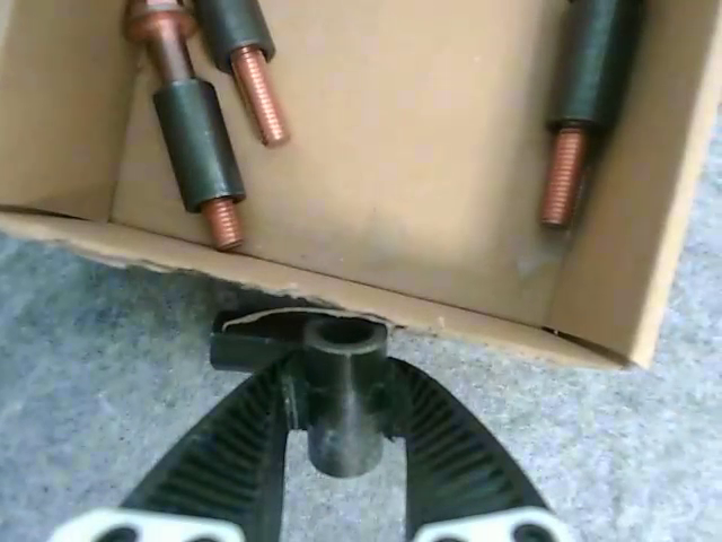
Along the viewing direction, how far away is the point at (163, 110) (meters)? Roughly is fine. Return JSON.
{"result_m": 0.15}
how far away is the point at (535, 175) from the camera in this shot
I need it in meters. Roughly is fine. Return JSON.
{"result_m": 0.16}
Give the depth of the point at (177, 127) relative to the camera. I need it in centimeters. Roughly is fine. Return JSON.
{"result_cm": 15}
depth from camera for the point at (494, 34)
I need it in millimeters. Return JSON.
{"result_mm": 159}
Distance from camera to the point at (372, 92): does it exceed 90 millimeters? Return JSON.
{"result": true}
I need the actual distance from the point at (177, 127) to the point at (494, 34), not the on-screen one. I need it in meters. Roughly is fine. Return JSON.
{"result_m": 0.10}
